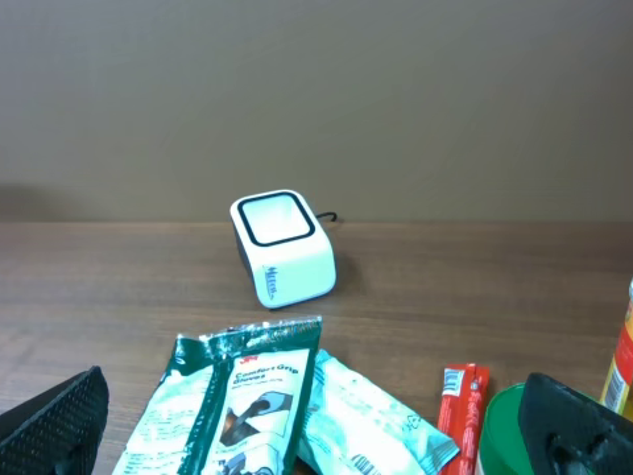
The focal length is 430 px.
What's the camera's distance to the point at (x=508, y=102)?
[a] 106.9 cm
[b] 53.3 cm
b
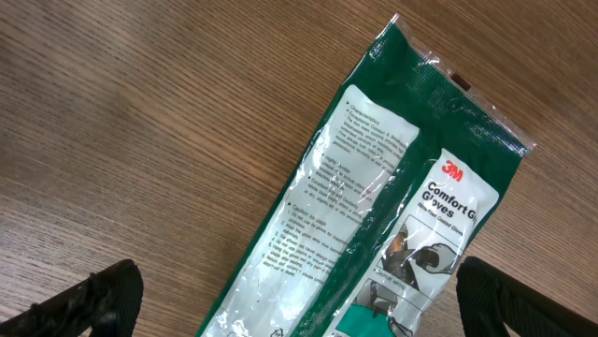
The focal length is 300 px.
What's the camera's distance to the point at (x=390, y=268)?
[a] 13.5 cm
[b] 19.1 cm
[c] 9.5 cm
b
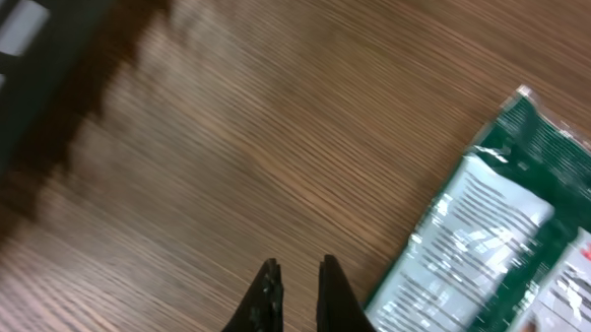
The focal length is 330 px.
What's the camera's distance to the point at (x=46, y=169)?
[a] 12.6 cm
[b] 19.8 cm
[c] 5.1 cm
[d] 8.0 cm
b
